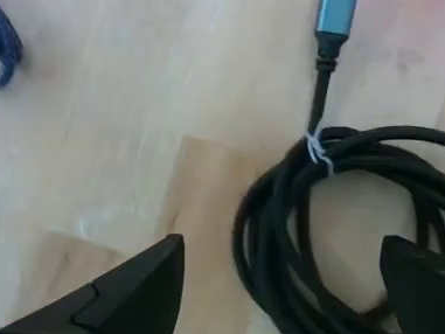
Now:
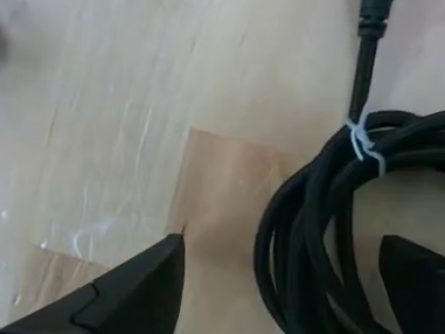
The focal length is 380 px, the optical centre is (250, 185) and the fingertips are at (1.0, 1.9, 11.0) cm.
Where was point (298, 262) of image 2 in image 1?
[267, 244]
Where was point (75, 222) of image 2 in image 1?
[82, 210]
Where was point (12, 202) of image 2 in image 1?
[28, 193]
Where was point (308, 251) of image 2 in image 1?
[275, 236]
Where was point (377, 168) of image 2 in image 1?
[327, 170]
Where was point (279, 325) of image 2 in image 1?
[251, 295]
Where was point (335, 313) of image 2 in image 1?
[295, 284]
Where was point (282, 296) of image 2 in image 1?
[253, 271]
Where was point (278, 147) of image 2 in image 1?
[251, 152]
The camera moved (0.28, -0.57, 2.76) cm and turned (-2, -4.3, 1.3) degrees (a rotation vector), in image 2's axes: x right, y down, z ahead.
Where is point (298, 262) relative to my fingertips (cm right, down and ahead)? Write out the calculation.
Same point in image 1: (267, 244)
Lens distortion: small
Corrected for the turn = (267, 244) rotated by (2, 4.3, -1.3) degrees = (297, 230)
Disparity in y = 230 − 262 = -32 px
Pixels from centre = 230 − 185 = 45 px
Depth = (focal length × move down − pixels from centre × move ahead) ÷ disparity = (380 × (-0.57) − 45 × 2.76) ÷ (-32) = (-216.6 − 124.2) ÷ (-32) = -340.8 ÷ (-32) = 10.7 cm
Right of the camera = (x − centre x) × depth ÷ focal length = (298 − 250) × 10.7 ÷ 380 = 1.4 cm
Down from the camera = (y − centre y) × depth ÷ focal length = (262 − 185) × 10.7 ÷ 380 = 2.2 cm
From the fingertips = (right, down, depth) − fingertips = (1.4, 2.2, 10.7) − (1.0, 1.9, 11.0) = (0.4, 0.3, -0.3) cm
If I closed now, would that point be between the fingertips? yes
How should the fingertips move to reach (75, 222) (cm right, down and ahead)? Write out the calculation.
Same point in image 1: (82, 210)
Lens distortion: small
Corrected for the turn = (82, 210) rotated by (2, 4.3, -1.3) degrees = (116, 200)
Disparity in x = 116 − 75 = 41 px
Pixels from centre = 116 − 250 = -134 px
Depth = (focal length × move right − pixels from centre × move ahead) ÷ disparity = (380 × 0.28 − (-134) × 2.76) ÷ 41 = (106.4 − (-369.84)) ÷ 41 = 476.24 ÷ 41 = 11.6 cm
Right of the camera = (x − centre x) × depth ÷ focal length = (75 − 250) × 11.6 ÷ 380 = -5.3 cm
Down from the camera = (y − centre y) × depth ÷ focal length = (222 − 185) × 11.6 ÷ 380 = 1.1 cm
From the fingertips = (right, down, depth) − fingertips = (-5.3, 1.1, 11.6) − (1.0, 1.9, 11.0) = (-6.3, -0.8, 0.6) cm
If I closed now, would that point be between the fingertips? no
